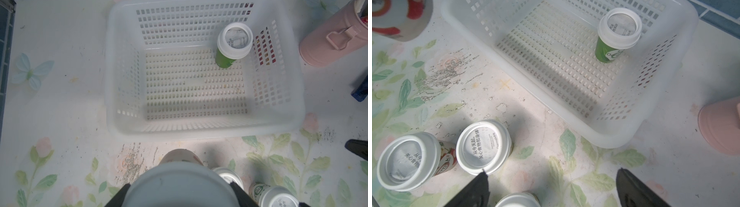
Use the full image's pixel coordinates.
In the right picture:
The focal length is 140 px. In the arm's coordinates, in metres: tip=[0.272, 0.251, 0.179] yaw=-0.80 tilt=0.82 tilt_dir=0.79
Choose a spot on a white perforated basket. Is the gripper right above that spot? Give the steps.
White perforated basket: pixel (683, 41)
Where the gripper would land: (551, 160)
Offset right in the image ≈ 0.188 m
Offset up in the image ≈ 0.156 m
Image right, in the arm's axes = (cos(yaw), sin(yaw)) = (cos(-0.80), sin(-0.80)) = (0.697, -0.717)
Image up, in the arm's axes = (-sin(yaw), cos(yaw)) = (0.717, 0.697)
Move = offset right × image right + offset up × image up = 0.188 × (0.697, -0.717) + 0.156 × (0.717, 0.697) = (0.243, -0.026) m
New position = tip + move = (0.272, 0.251) + (0.243, -0.026) = (0.515, 0.225) m
Length of the move = √(0.243² + (-0.026)²) = 0.244 m
Lined up (within 0.02 m)? 0.244 ≥ 0.02, so no
